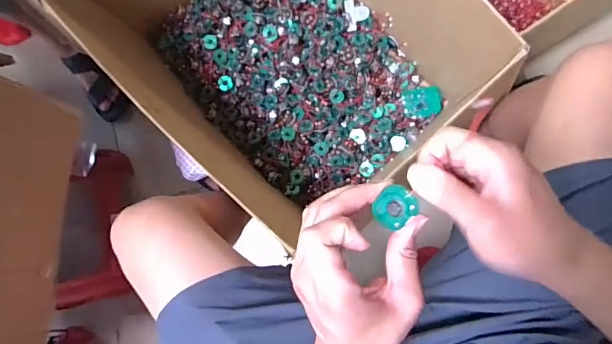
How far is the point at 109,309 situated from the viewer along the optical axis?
3.533 ft

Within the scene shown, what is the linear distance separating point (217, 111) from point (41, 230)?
0.502m

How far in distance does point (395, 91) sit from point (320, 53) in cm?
19.8

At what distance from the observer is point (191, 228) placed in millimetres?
635

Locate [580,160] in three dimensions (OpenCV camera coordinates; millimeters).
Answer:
(301, -13, 484)

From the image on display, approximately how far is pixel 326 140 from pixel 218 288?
55.2cm

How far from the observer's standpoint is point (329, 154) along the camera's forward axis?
1012 millimetres

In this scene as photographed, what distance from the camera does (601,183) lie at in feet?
1.539

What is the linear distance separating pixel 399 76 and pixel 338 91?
153 mm

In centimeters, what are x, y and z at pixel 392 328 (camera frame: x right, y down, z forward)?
(5.8, 10.6, 29.8)

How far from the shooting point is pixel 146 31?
1028 millimetres

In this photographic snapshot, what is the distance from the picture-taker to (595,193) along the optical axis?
466 millimetres

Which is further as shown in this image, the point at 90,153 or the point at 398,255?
the point at 90,153

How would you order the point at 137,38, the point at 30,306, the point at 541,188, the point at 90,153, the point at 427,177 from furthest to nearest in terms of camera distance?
the point at 137,38 > the point at 90,153 > the point at 30,306 > the point at 427,177 > the point at 541,188

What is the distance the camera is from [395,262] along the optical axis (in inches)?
12.11

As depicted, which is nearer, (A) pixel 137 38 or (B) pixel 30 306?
(B) pixel 30 306

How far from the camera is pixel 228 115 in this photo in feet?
3.357

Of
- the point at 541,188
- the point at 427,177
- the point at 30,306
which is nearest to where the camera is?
the point at 541,188

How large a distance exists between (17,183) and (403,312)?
50.7 cm

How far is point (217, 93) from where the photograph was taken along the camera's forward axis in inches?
40.49

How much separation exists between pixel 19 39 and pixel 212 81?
60.9 centimetres

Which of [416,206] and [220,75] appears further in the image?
[220,75]

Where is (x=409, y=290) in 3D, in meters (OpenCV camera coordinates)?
(0.071, 0.081, 0.302)
